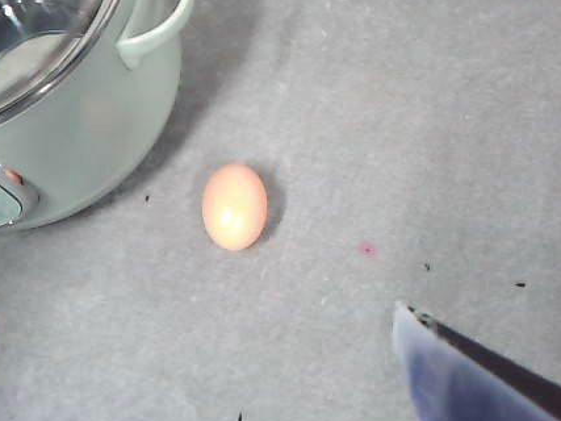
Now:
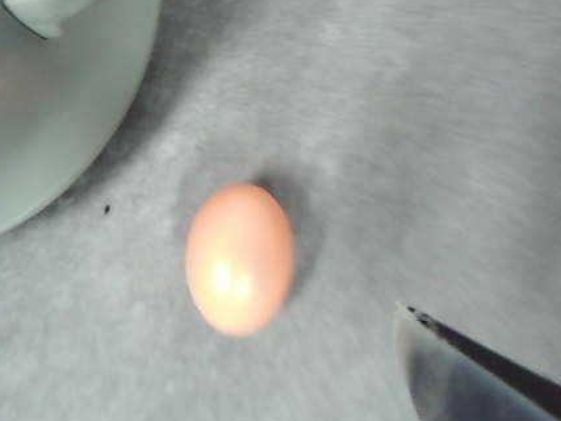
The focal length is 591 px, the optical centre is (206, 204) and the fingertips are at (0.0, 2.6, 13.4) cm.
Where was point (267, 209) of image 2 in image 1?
[250, 176]
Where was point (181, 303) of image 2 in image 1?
[199, 247]
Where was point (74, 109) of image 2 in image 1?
[133, 125]
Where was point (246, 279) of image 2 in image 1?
[240, 212]
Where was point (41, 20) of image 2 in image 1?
[131, 56]
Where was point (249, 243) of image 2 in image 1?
[240, 194]
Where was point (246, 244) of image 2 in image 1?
[239, 194]
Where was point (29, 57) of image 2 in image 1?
[120, 82]
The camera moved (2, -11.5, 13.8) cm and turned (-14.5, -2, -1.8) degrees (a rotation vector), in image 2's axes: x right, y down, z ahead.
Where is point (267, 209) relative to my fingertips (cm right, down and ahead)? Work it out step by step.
Match in image 1: (250, 176)
Lens distortion: small
With the camera's turn undone = (250, 176) rotated by (14.5, 2, 1.8) degrees = (277, 22)
Disparity in y = 22 − 209 = -187 px
Pixels from centre = 22 − 204 = -182 px
Depth = (focal length × move down − pixels from centre × move ahead) ÷ disparity = (591 × (-11.5) − (-182) × 13.8) ÷ (-187) = (-6796.5 − (-2511.6)) ÷ (-187) = -4284.9 ÷ (-187) = 22.9 cm
Right of the camera = (x − centre x) × depth ÷ focal length = (267 − 206) × 22.9 ÷ 591 = 2.4 cm
Down from the camera = (y − centre y) × depth ÷ focal length = (209 − 204) × 22.9 ÷ 591 = 0.2 cm
Offset = (right, down, depth) − fingertips = (2.4, 0.2, 22.9) − (0.0, 2.6, 13.4) = (2.4, -2.4, 9.5) cm
If I closed now, would that point be between the fingertips? no
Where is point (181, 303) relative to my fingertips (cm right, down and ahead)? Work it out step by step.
Match in image 1: (199, 247)
Lens distortion: small
With the camera's turn undone = (199, 247) rotated by (14.5, 2, 1.8) degrees = (221, 96)
Disparity in y = 96 − 303 = -207 px
Pixels from centre = 96 − 204 = -108 px
Depth = (focal length × move down − pixels from centre × move ahead) ÷ disparity = (591 × (-11.5) − (-108) × 13.8) ÷ (-207) = (-6796.5 − (-1490.4)) ÷ (-207) = -5306.1 ÷ (-207) = 25.6 cm
Right of the camera = (x − centre x) × depth ÷ focal length = (181 − 206) × 25.6 ÷ 591 = -1.1 cm
Down from the camera = (y − centre y) × depth ÷ focal length = (303 − 204) × 25.6 ÷ 591 = 4.3 cm
Offset = (right, down, depth) − fingertips = (-1.1, 4.3, 25.6) − (0.0, 2.6, 13.4) = (-1.1, 1.7, 12.2) cm
If I closed now, would that point be between the fingertips? no
